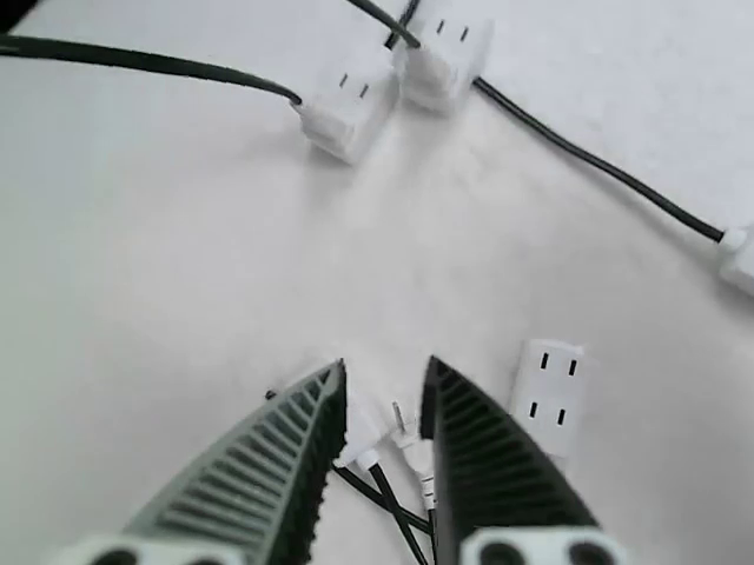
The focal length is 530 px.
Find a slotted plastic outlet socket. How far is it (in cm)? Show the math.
Pixel: (550, 393)
Edges: (511, 392), (583, 412)
Size in the image = sqrt((583 - 511)^2 + (412 - 392)^2) = 75 px
True size: about 3.1 cm
Distance from the camera = focal length * true size / size in the image = 530 * 3.1 / 75 = 21.9 cm
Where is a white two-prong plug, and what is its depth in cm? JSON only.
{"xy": [403, 433], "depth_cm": 24.1}
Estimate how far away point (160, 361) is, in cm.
26.4
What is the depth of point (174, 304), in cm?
26.0
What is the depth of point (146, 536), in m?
0.08
